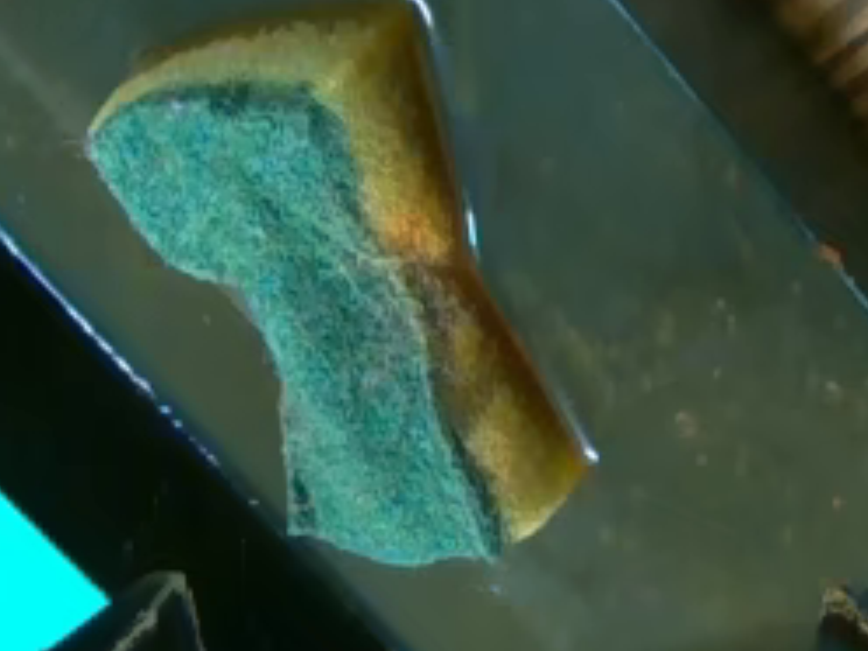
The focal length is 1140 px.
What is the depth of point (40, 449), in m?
0.241
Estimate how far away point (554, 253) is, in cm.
18.6
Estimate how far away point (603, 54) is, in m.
0.164
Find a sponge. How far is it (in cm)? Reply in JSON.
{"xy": [267, 152], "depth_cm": 16.3}
